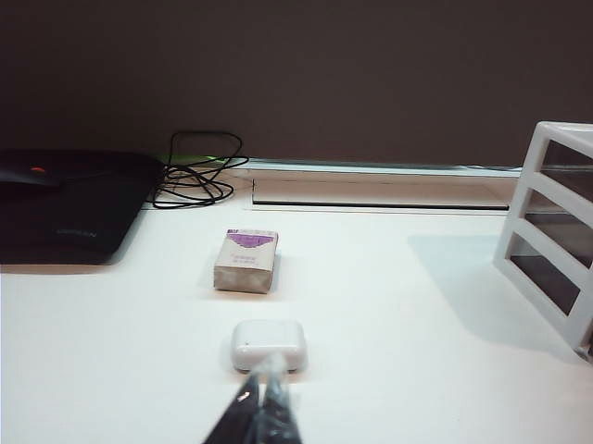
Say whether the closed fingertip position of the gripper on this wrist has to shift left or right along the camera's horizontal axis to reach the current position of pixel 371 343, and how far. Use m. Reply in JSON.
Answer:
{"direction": "right", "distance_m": 0.064}

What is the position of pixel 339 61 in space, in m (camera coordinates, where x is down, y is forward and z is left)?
(-0.238, 0.620, -0.052)

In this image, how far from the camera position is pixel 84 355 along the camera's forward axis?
314mm

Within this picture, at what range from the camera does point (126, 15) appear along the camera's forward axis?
578mm

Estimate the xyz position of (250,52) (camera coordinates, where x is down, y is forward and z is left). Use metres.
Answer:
(-0.247, 0.609, 0.077)

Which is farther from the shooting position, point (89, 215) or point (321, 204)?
point (321, 204)

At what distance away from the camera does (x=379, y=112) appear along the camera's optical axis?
0.660 m

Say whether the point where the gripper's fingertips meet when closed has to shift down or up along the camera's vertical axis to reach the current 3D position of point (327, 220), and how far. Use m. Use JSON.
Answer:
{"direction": "up", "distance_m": 0.041}

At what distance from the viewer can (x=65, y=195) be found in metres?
0.499

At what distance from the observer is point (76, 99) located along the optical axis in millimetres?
628

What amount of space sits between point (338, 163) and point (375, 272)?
0.297 metres

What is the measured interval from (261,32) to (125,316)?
0.433 m

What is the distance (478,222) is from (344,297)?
10.55 inches

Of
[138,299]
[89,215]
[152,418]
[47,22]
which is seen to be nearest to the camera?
[152,418]

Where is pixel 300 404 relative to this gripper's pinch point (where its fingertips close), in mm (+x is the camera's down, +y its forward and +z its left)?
(86, 194, -7)

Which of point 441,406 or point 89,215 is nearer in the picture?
point 441,406

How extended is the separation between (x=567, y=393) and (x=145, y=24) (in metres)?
0.638

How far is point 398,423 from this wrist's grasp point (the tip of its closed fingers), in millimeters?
221

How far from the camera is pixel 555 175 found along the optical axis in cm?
38.8

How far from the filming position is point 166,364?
0.312m

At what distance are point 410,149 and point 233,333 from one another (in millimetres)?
480

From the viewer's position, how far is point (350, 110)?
25.82 inches

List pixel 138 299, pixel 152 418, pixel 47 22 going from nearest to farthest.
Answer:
pixel 152 418 < pixel 138 299 < pixel 47 22

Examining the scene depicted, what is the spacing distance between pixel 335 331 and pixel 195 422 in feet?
0.438

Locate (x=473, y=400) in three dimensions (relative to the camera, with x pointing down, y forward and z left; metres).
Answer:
(0.127, 0.301, -0.120)

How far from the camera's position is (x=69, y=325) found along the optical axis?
343 mm

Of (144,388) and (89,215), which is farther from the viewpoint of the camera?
(89,215)
